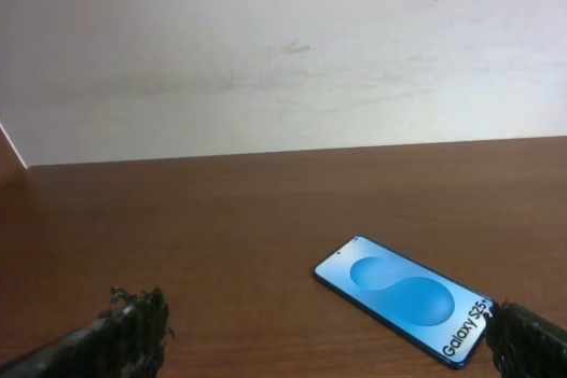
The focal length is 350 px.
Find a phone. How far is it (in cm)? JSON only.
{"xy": [431, 310], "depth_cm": 29.6}
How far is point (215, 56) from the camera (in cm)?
54.2
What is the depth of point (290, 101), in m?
0.581
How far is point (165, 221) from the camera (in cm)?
45.2
